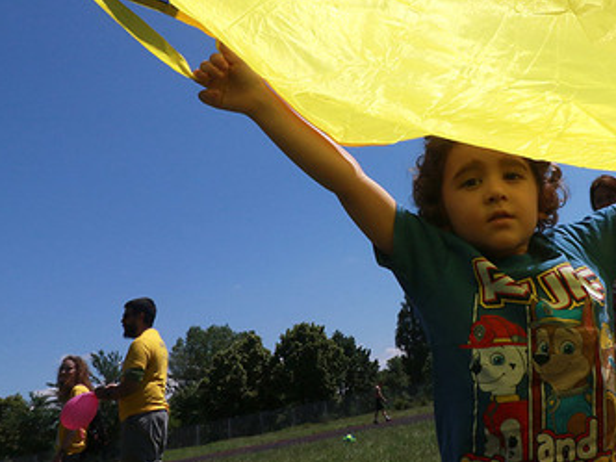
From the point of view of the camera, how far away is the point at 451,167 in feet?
6.78

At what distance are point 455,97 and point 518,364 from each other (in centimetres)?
68

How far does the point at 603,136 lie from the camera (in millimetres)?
1439

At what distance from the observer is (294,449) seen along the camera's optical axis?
69.1 feet

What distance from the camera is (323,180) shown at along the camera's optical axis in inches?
75.3

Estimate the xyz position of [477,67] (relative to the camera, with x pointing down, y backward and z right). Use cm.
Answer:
(-30, -145, 31)

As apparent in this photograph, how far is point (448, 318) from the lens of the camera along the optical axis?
1889 millimetres

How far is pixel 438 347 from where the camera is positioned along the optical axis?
1936 millimetres

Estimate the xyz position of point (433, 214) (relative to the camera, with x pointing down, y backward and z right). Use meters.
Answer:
(-0.05, -2.23, 0.35)

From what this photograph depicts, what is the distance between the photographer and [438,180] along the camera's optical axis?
7.21 ft

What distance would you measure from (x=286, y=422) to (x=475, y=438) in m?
56.1

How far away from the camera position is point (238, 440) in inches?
1787

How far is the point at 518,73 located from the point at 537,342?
687mm

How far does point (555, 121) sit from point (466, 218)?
602 millimetres

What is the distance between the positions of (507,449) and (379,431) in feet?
73.5

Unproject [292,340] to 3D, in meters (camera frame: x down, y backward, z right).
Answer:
(8.87, -69.27, -1.00)

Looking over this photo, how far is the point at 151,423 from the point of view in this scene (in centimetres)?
672
